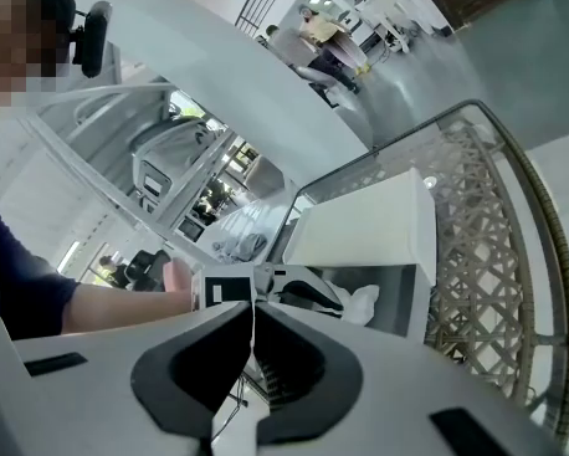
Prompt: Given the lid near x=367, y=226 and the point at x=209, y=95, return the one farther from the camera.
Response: Seen from the camera, of the lid near x=367, y=226 and the point at x=209, y=95 the further one is the point at x=209, y=95.

